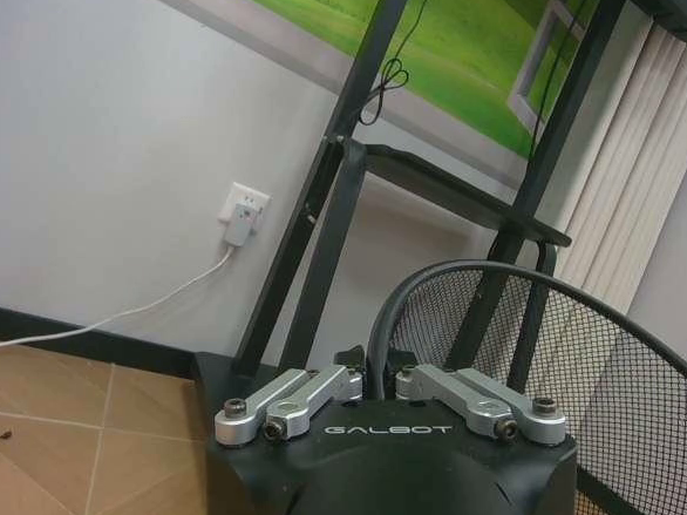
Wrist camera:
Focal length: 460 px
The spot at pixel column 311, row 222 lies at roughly 35 in from the camera.
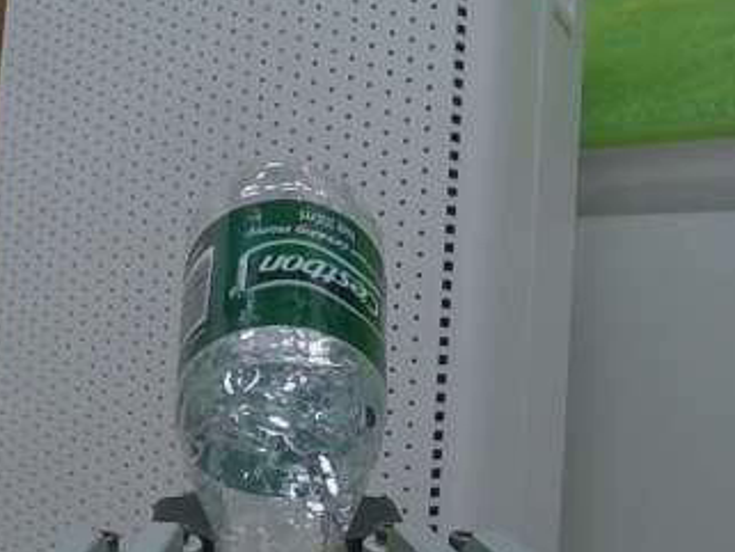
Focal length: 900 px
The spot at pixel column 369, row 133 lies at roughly 27 in from the camera.
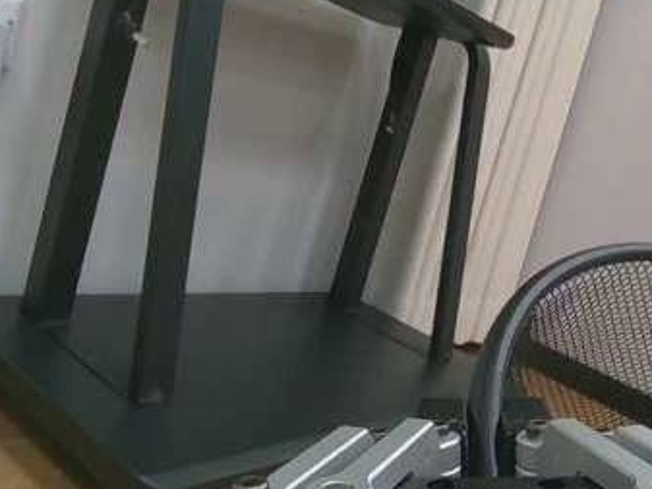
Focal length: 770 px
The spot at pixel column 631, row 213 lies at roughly 58 in from the camera.
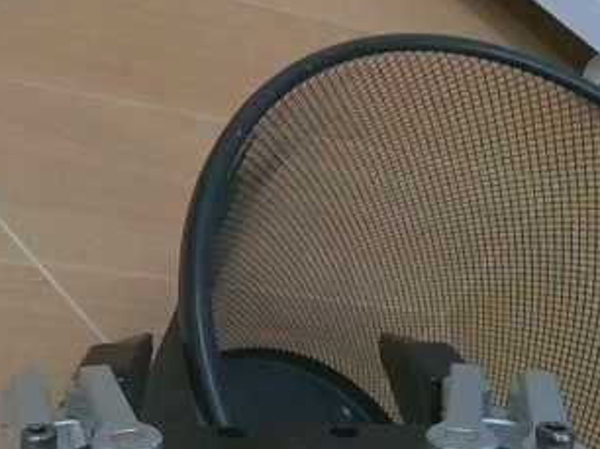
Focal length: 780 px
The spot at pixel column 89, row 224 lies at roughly 19 in from the camera.
